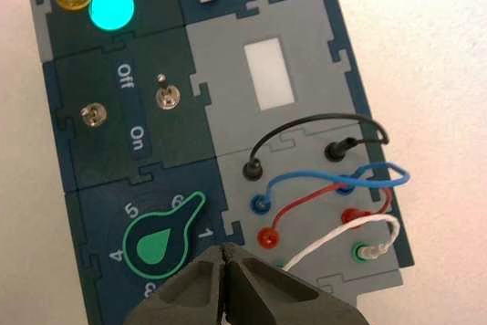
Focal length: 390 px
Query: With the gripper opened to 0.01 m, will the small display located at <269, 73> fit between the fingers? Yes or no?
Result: no
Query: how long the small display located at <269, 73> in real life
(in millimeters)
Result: 48
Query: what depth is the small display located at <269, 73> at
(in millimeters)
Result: 270
